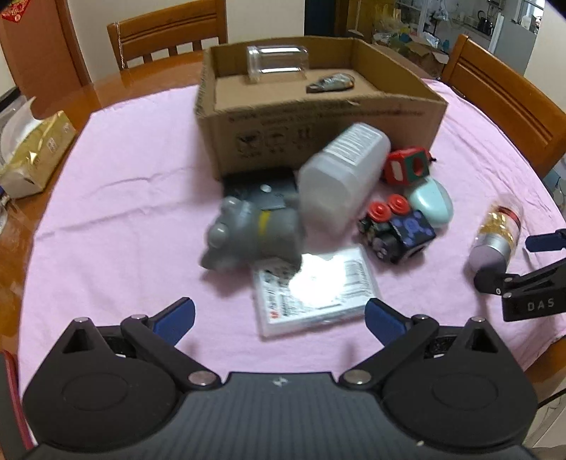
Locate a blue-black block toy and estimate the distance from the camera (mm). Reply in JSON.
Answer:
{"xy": [396, 230], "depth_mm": 185}

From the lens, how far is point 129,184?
0.25m

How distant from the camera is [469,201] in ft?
0.78

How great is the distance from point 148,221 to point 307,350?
0.575 feet

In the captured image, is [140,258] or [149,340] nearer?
[149,340]

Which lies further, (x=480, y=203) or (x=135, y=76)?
(x=135, y=76)

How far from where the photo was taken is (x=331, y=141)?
23.0cm

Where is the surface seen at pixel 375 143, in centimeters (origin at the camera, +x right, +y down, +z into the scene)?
(7.5, -7.3, 18.7)

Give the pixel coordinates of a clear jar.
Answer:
(278, 63)

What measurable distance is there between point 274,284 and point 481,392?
0.15 metres

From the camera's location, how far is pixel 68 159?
0.930 feet

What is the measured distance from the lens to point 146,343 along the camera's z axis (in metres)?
0.07

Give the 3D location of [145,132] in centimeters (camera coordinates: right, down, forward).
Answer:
(-18.0, -14.1, 29.9)

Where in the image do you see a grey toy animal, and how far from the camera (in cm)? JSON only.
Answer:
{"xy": [251, 233], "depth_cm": 17.0}

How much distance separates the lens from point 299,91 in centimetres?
32.3

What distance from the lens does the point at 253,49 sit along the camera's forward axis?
311 millimetres

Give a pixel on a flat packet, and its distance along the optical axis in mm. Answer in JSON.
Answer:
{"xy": [314, 287], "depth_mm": 179}

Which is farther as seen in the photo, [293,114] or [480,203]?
[480,203]

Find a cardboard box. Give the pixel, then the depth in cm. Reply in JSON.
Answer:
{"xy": [318, 130], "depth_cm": 21.8}

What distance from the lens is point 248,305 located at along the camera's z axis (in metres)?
0.18

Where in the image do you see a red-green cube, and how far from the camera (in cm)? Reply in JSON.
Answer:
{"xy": [406, 166], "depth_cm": 20.2}

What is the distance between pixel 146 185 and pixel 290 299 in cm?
18.8

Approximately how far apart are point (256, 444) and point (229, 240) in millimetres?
138
